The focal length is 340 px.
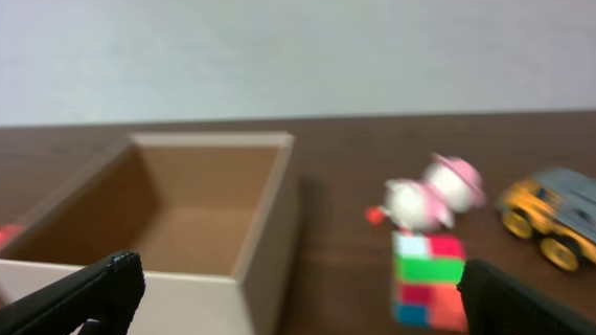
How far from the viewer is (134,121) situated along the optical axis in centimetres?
66.7

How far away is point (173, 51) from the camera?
57.5 cm

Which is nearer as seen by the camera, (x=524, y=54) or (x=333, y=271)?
(x=333, y=271)

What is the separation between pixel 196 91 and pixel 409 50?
371mm

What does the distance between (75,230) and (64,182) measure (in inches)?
9.98

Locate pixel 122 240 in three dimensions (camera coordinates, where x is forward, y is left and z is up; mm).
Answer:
(359, 185, -77)

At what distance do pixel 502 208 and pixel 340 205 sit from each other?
0.169 meters

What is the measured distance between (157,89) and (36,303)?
0.613 metres

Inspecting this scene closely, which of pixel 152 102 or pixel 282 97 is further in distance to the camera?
pixel 152 102

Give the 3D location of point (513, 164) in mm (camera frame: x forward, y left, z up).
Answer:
(442, -284, 4)

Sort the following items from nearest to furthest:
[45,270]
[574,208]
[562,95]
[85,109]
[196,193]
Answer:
[45,270]
[574,208]
[196,193]
[562,95]
[85,109]

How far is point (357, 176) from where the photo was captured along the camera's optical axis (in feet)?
1.477

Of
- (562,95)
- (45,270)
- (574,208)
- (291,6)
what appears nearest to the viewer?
(45,270)

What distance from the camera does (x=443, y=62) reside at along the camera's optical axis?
534 mm

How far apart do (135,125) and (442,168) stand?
56.4 cm

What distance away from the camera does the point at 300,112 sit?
0.602 m

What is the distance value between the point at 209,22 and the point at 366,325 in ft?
1.603

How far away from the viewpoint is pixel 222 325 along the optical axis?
0.695 ft

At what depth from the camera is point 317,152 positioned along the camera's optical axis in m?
0.513

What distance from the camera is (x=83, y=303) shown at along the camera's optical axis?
7.3cm

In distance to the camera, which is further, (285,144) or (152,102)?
(152,102)

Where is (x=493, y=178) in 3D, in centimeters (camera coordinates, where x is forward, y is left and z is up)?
(42.0, -24.3, -1.4)

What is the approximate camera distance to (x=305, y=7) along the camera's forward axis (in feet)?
1.667
